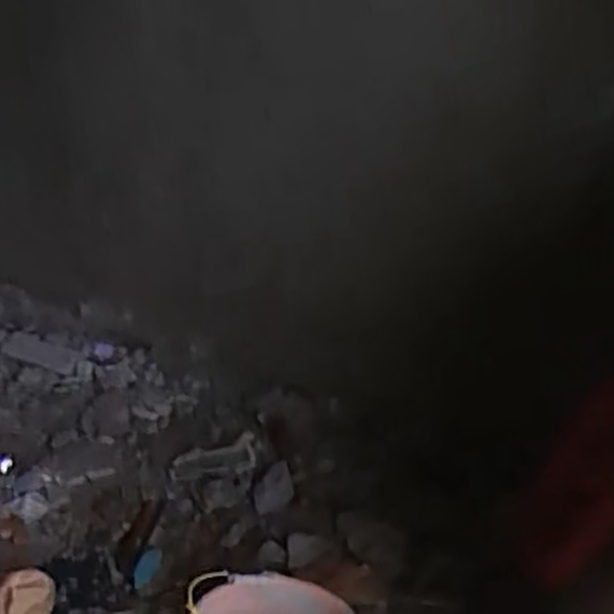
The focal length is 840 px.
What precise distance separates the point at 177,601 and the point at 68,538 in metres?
0.288

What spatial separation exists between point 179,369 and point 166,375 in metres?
0.101

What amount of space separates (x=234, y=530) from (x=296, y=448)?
268mm

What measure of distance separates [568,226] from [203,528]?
3.277ft

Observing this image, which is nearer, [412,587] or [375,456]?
[412,587]

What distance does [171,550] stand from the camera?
167.1 centimetres

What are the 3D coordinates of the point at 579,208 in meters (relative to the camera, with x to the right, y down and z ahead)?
(0.571, -0.200, 1.818)

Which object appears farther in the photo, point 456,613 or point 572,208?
point 572,208

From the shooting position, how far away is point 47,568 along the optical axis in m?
1.564

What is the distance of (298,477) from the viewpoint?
1.751 m

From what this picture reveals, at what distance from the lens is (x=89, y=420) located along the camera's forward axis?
1.945 metres

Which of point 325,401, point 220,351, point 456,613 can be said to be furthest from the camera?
point 220,351

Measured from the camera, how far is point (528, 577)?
60.74 inches

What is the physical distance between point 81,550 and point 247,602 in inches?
17.15

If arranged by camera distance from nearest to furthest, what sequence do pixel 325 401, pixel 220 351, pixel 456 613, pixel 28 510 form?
pixel 456 613
pixel 28 510
pixel 325 401
pixel 220 351

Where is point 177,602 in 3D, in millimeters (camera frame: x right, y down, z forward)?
(-246, 557, 1518)

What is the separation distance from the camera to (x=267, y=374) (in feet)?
6.870

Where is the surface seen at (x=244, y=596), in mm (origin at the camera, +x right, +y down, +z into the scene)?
(-106, 483, 1345)

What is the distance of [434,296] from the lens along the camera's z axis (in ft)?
6.572

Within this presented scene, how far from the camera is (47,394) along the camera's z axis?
2.025m

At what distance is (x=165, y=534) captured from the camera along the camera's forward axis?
1.697m

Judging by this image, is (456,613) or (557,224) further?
(557,224)
